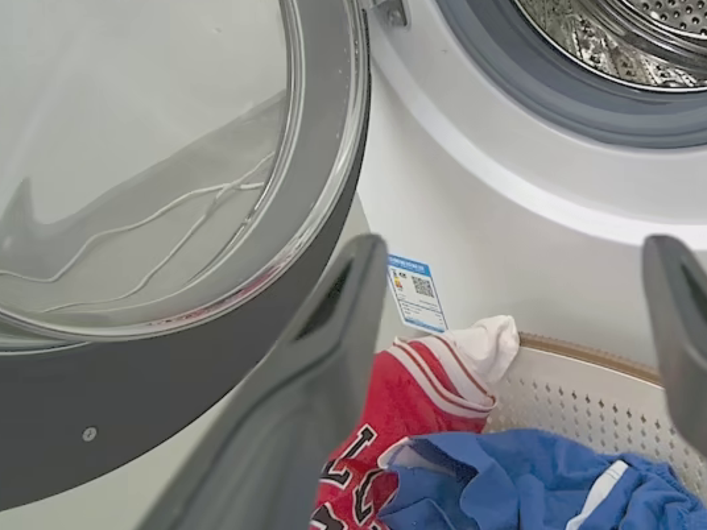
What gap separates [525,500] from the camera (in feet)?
1.741

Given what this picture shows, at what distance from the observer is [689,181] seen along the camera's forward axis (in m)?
0.452

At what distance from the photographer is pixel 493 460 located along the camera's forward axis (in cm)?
52.2

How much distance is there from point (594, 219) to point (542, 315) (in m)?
0.141

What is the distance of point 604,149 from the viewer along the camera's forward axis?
48.8cm

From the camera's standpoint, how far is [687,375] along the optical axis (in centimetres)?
8.0

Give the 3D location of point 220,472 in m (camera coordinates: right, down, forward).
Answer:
(-0.013, 0.022, 0.075)

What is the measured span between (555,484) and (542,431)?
0.177 feet

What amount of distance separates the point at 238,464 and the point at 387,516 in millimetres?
463

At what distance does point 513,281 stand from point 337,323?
0.558 meters

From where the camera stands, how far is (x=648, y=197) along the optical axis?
0.485 metres

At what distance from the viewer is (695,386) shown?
0.257ft

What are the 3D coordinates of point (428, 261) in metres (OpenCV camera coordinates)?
(0.079, -0.004, 0.704)

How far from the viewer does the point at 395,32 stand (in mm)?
562

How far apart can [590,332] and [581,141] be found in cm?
19.9

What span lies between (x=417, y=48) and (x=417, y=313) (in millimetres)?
334

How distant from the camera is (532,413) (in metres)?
0.610

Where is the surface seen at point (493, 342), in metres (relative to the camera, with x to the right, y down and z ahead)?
(0.123, 0.069, 0.577)
